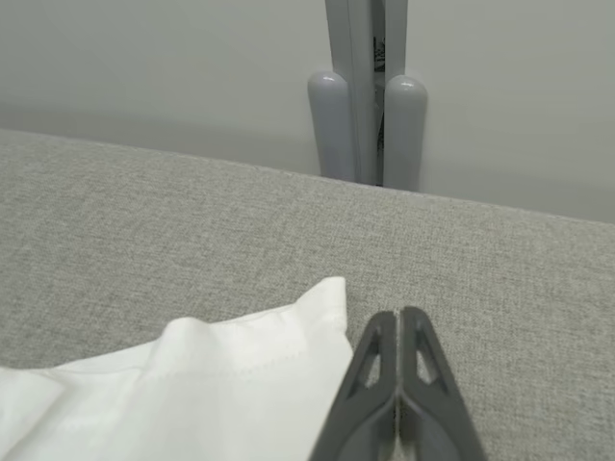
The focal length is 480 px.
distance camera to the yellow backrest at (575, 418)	Can't see any yellow backrest.
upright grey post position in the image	(364, 42)
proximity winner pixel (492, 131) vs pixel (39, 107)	Pixel (492, 131).
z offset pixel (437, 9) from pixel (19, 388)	24.1 cm.
